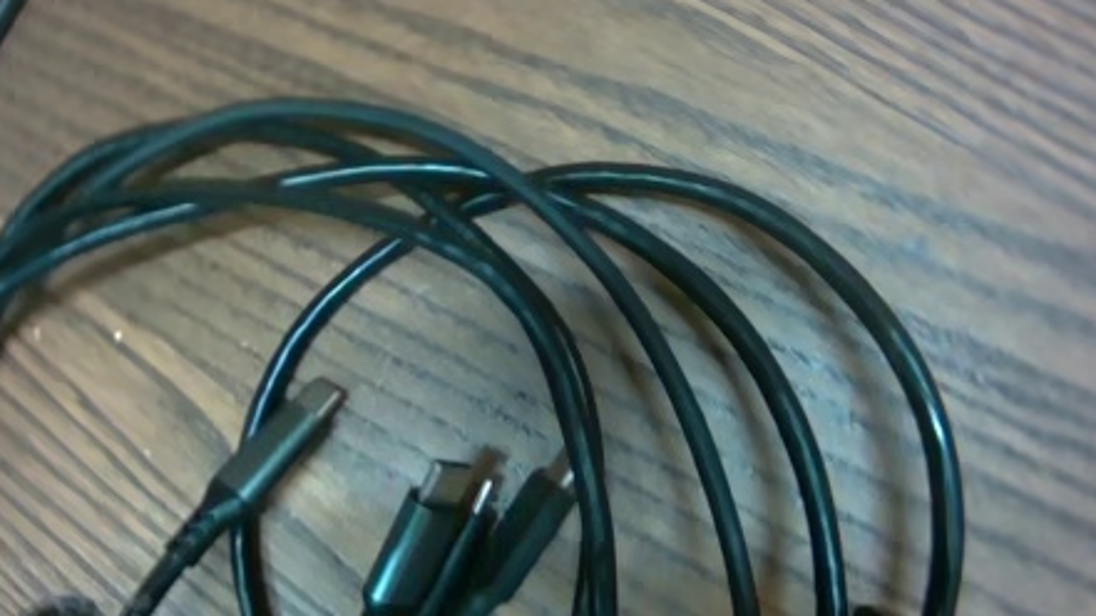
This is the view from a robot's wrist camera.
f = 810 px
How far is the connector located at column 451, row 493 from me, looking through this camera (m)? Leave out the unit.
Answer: 0.147
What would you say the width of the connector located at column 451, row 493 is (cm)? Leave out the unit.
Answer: 1.2
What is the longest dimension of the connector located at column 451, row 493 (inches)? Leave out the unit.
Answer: 1.2
